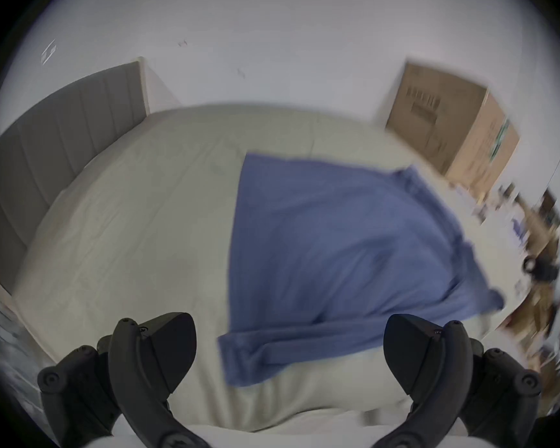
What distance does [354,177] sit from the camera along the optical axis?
0.426 metres

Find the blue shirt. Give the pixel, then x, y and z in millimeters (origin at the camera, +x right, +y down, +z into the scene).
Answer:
(333, 249), at (82, 38, 271)

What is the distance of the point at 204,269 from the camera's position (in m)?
0.235

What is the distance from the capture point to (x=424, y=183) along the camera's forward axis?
43.9 cm

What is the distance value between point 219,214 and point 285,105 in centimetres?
89.6

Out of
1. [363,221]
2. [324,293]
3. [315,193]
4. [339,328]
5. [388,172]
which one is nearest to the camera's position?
[339,328]

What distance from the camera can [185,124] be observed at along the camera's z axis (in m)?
0.606

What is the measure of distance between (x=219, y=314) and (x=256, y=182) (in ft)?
0.843

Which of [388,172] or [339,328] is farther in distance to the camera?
[388,172]

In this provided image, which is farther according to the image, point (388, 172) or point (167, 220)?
point (388, 172)

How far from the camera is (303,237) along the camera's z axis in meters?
0.284

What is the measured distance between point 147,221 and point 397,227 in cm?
47.2

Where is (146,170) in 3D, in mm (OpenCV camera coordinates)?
(-341, -136, 375)

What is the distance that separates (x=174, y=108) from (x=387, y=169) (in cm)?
111.3

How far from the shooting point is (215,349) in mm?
169

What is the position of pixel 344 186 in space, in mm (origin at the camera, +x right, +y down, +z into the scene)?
(145, -86, 395)

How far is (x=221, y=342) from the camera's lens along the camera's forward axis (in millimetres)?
176

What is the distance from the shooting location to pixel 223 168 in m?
0.392
